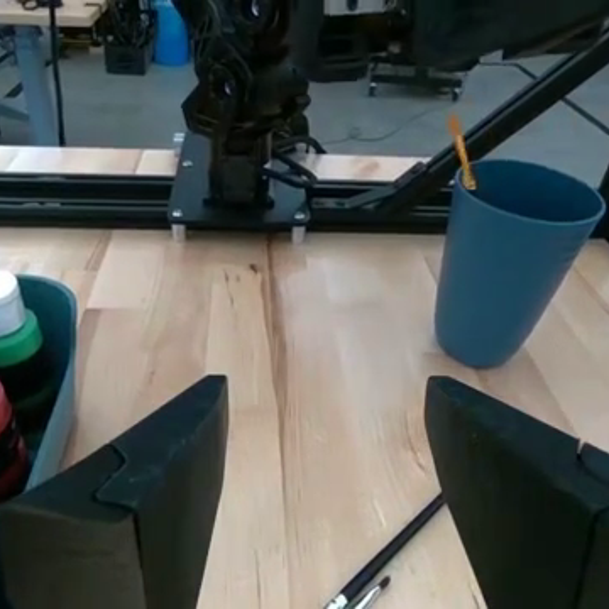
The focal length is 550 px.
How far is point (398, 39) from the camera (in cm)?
26.6
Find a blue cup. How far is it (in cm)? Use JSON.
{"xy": [513, 254], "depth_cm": 31.1}
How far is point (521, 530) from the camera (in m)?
0.072
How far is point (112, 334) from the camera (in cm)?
38.5
